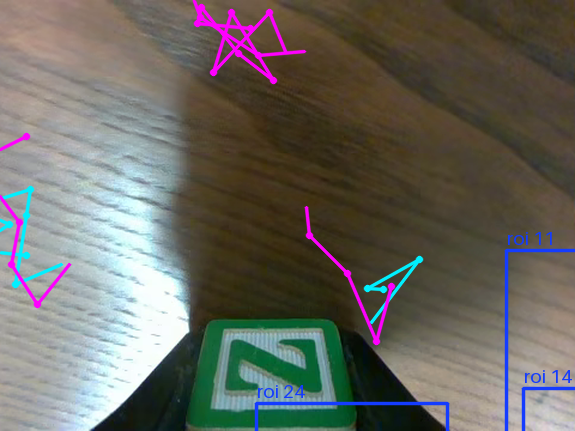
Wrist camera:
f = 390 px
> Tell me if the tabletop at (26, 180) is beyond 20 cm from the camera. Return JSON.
{"estimate": false}
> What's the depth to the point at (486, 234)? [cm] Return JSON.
{"estimate_cm": 8.5}
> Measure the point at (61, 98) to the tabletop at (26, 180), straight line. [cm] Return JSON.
{"estimate_cm": 1.9}
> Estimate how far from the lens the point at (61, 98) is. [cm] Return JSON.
{"estimate_cm": 7.1}
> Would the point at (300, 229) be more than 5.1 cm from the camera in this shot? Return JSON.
{"estimate": true}
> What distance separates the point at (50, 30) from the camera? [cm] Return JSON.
{"estimate_cm": 6.7}
